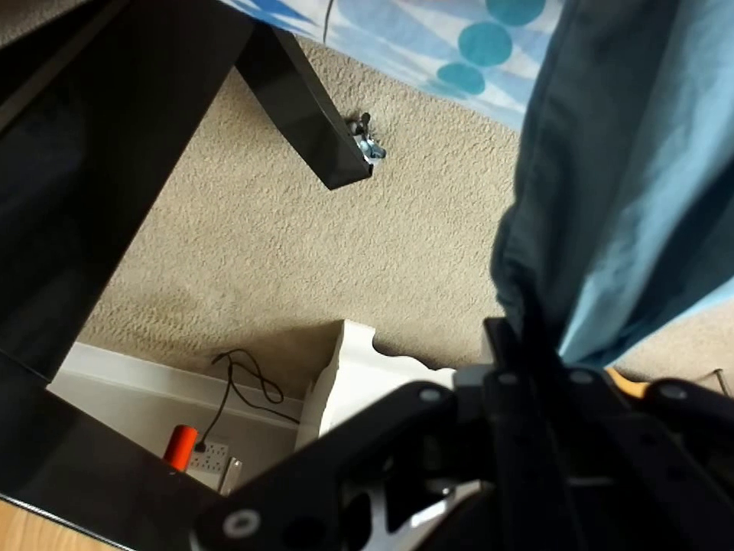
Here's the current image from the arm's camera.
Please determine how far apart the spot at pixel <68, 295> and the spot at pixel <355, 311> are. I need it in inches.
about 35.6 inches
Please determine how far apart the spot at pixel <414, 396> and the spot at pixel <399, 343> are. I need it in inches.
about 47.1 inches
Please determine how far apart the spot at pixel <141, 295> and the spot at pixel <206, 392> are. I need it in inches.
about 15.0 inches
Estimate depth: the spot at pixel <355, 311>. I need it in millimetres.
about 1246 millimetres
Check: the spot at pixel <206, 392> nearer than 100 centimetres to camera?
no
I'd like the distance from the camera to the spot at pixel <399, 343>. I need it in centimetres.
about 130.6 centimetres
